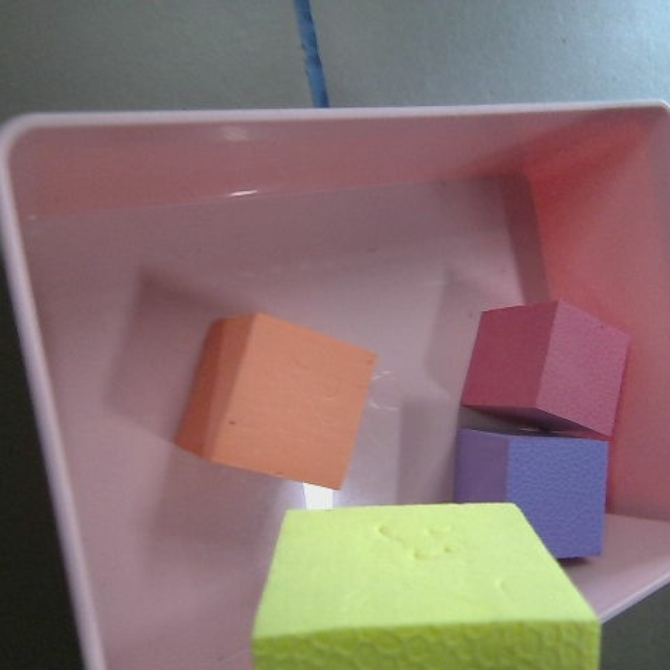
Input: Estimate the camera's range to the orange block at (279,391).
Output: 0.268 m
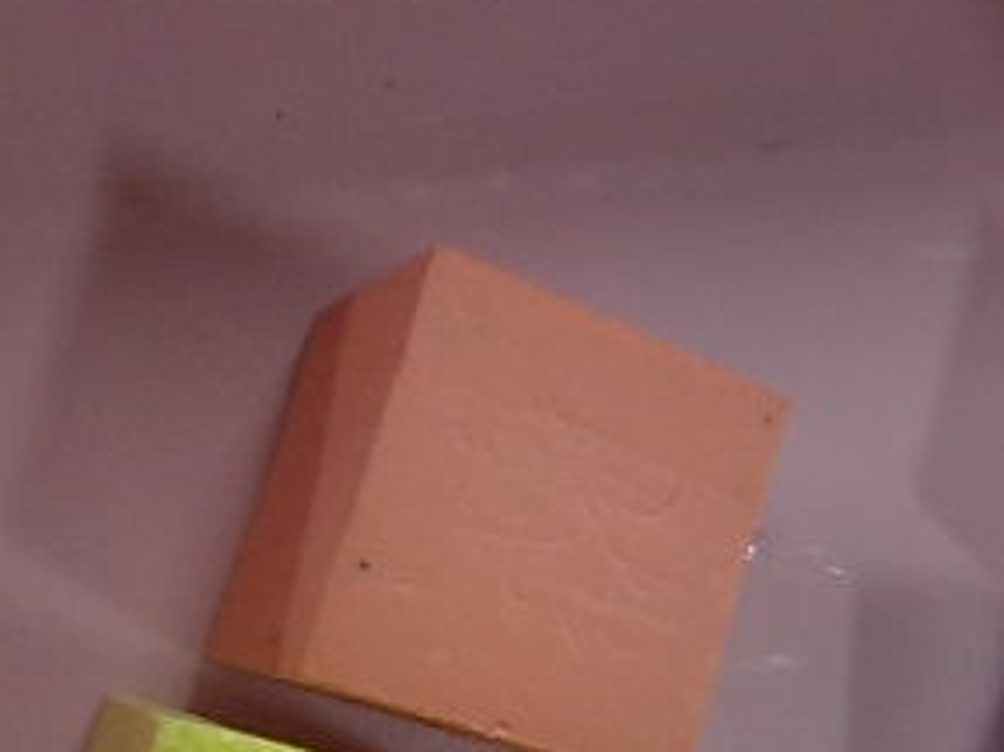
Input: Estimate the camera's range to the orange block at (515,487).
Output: 0.228 m
